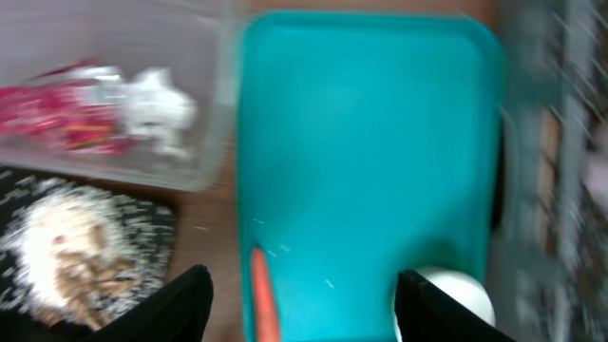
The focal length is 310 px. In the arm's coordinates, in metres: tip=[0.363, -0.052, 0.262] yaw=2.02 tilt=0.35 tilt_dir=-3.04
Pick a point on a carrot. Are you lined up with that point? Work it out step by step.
Carrot: pixel (267, 317)
Spot straight below the gripper: (276, 171)
Offset right in the image ≈ -0.012 m
Offset up in the image ≈ -0.172 m
Image right, in the arm's axes = (cos(yaw), sin(yaw)) = (cos(2.02), sin(2.02)) = (-0.434, 0.901)
Image up, in the arm's axes = (-sin(yaw), cos(yaw)) = (-0.901, -0.434)
Move = offset right · image right + offset up · image up = -0.012 · (-0.434, 0.901) + (-0.172) · (-0.901, -0.434) = (0.160, 0.064) m
Goal = tip + move = (0.363, -0.052) + (0.160, 0.064) = (0.523, 0.012) m
Distance to move = √(0.160² + 0.064²) = 0.172 m
Lined up (within 0.02 m)? 0.172 ≥ 0.02, so no
